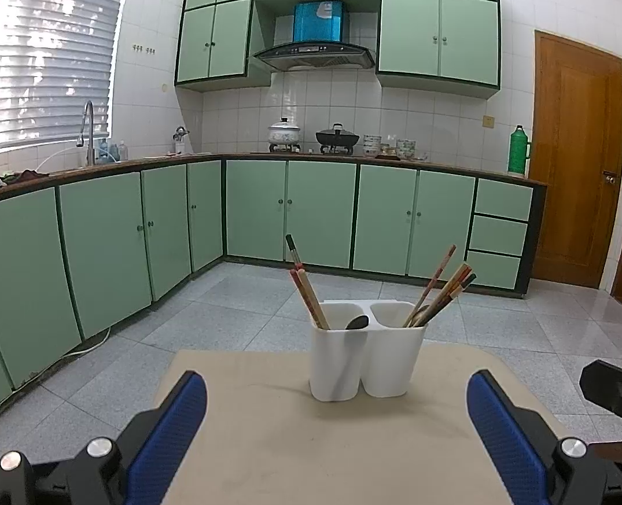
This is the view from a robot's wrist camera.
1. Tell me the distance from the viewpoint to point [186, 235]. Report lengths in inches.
Roughly 80.1 inches.
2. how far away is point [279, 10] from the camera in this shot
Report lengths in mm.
2340 millimeters or so.
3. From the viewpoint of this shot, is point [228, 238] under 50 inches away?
no
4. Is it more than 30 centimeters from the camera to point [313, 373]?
yes
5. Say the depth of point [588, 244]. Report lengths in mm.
Roughly 2270 millimeters.
